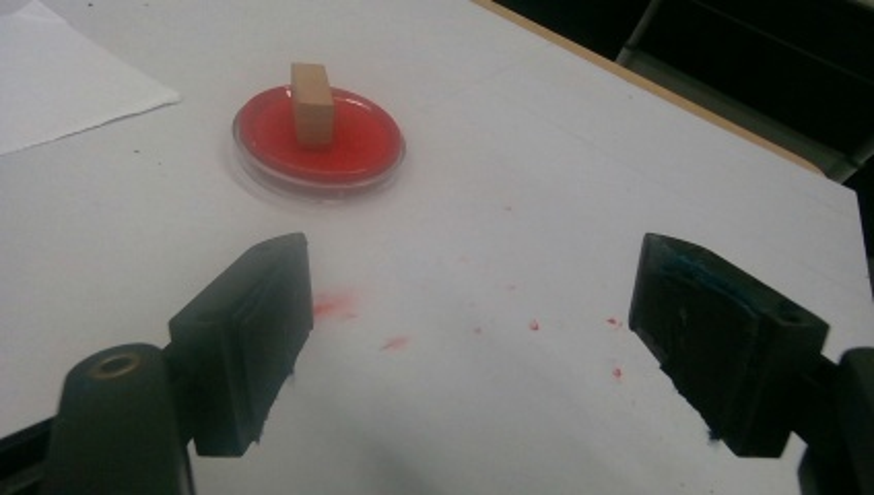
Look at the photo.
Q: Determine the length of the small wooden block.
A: 0.038 m
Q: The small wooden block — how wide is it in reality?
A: 0.017 m
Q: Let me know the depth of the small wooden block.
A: 0.185 m
